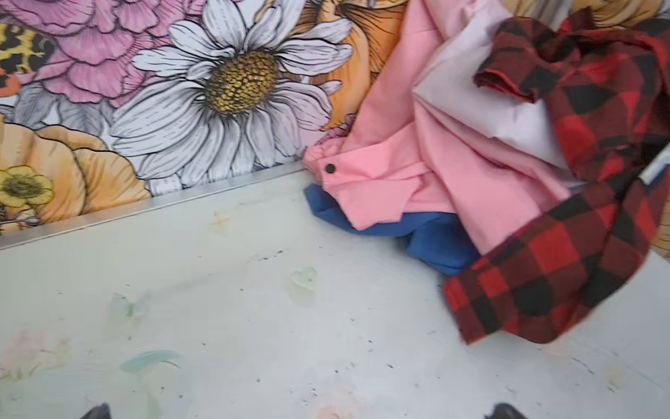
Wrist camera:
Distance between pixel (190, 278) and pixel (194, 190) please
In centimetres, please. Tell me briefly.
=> About 15.8 centimeters, straight-line.
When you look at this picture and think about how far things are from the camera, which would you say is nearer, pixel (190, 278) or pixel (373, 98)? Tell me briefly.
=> Pixel (190, 278) is the nearer one.
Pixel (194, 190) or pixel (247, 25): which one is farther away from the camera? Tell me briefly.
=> The farther one is pixel (194, 190).
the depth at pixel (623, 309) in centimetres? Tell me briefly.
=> About 52.2 centimeters.
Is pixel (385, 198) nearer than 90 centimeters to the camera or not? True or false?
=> True.
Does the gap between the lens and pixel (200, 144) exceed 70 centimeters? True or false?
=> False.
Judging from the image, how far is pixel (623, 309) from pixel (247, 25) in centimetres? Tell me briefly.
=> It comes to 58.3 centimeters.
